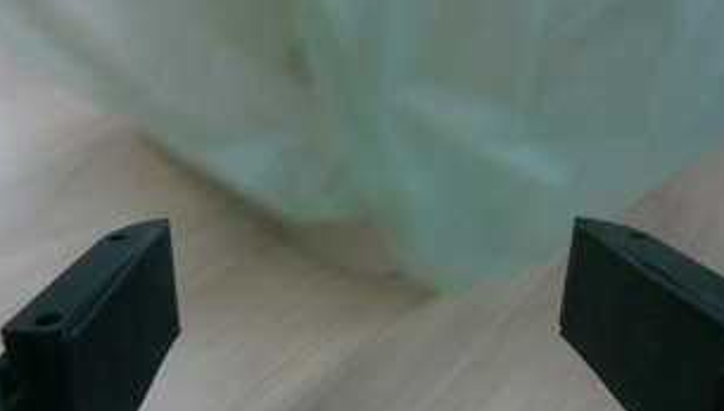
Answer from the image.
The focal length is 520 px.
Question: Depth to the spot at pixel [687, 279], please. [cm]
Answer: 7.5 cm

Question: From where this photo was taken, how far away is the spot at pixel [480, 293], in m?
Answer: 0.204 m

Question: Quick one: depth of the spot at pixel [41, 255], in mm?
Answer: 173 mm

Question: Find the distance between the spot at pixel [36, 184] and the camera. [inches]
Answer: 7.6 in

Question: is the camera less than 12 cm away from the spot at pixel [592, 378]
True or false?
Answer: False

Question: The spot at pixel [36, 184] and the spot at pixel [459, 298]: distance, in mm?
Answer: 171 mm

